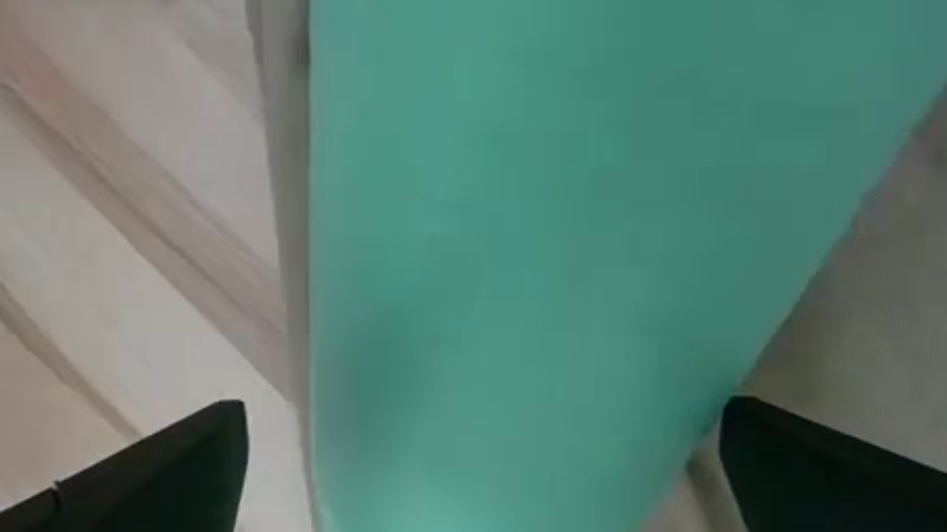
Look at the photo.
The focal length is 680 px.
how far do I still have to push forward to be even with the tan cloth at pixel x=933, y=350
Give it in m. 0.021 meters more.
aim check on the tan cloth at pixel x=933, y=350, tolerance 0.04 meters No
